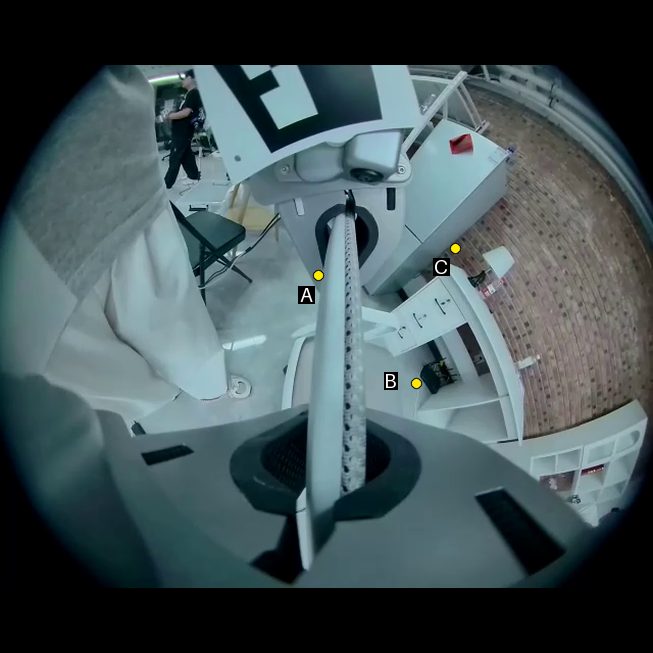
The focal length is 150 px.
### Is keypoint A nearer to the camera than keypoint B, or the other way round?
keypoint A

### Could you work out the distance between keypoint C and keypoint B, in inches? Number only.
51.6

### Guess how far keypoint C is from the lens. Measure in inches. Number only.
43.7

